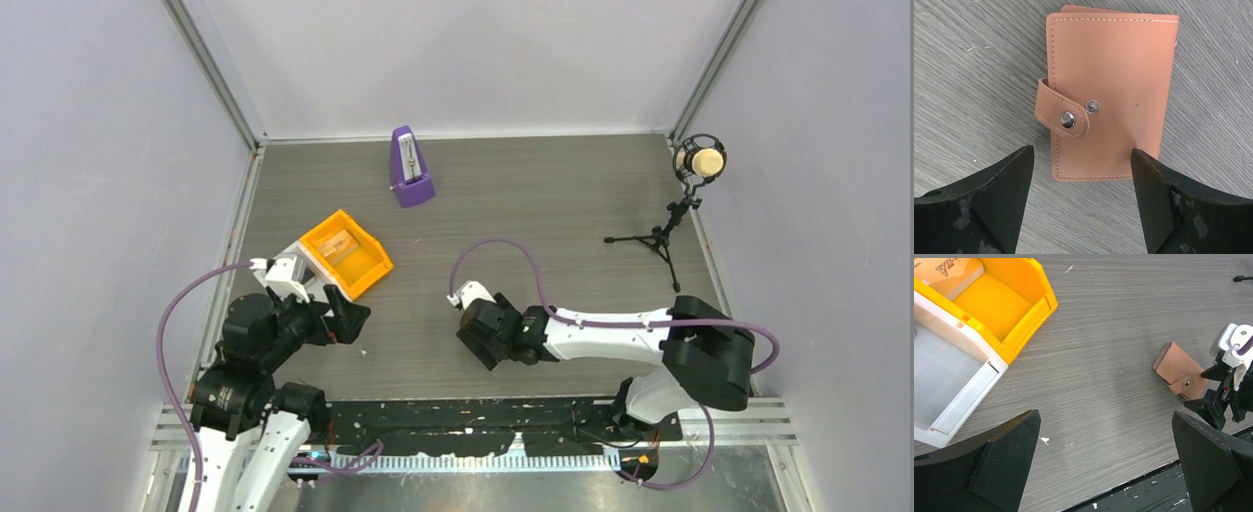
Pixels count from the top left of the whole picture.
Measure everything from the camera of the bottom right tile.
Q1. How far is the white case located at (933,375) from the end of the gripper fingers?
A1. 0.260 m

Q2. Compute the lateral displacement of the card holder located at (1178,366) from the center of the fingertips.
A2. 0.135 m to the right

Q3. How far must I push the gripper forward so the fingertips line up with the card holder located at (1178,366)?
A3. 0.225 m

